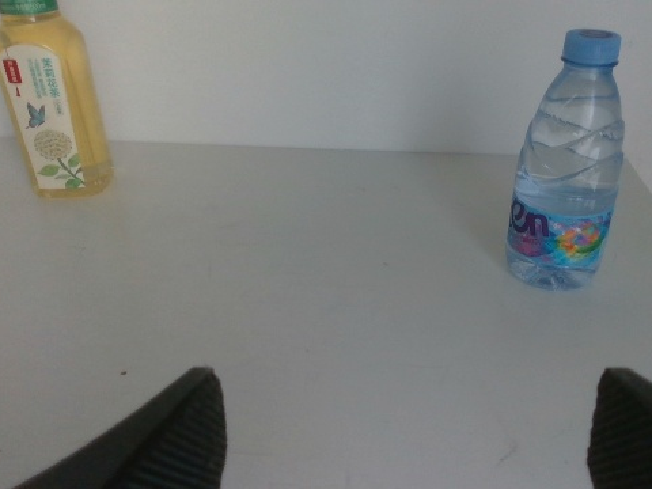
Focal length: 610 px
If a report wrongly lists one of the bottle @ column 571, row 160 or the blue cap @ column 591, row 46 as the larger, which one does it list?
Answer:
The blue cap.
Would someone who claims the blue cap @ column 591, row 46 lies right of the image centre be mistaken?
Answer:
No.
The left gripper takes the bottle @ column 571, row 160 and the right gripper takes the blue cap @ column 591, row 46, both held across their width. Which gripper is opened further, right arm or left arm?
Answer:
Left arm.
